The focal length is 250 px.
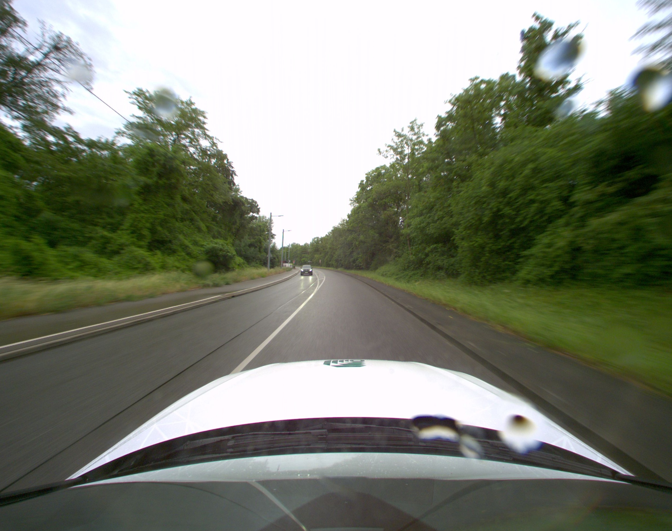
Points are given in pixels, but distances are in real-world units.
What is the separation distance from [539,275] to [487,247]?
113 inches

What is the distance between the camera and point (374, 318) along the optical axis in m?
7.24

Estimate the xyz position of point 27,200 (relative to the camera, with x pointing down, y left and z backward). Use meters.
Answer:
(-3.54, 17.64, -14.17)

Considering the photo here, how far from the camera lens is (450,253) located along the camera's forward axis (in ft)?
59.3

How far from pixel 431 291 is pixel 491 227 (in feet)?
20.2

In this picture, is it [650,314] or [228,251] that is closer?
[650,314]

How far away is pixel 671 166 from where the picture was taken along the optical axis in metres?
5.90

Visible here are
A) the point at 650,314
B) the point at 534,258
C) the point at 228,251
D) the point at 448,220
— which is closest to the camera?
the point at 650,314

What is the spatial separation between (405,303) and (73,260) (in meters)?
16.7

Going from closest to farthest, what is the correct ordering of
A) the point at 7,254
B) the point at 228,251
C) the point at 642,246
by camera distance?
the point at 642,246 → the point at 7,254 → the point at 228,251

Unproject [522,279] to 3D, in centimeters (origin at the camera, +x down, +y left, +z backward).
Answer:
(59, -719, -995)

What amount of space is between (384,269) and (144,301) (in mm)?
21738

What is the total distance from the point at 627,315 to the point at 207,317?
34.1 ft

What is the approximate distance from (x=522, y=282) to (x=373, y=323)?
8085mm

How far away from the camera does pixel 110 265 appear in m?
13.4

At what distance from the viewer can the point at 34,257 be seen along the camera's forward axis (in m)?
10.7

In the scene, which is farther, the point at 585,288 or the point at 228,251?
the point at 228,251

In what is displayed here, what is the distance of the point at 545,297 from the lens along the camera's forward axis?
8140mm

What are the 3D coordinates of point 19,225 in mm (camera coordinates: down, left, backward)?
(-1902, 16262, -12733)

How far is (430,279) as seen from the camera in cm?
1918

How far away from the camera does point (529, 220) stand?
11149 mm

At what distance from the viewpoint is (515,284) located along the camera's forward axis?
10.1m
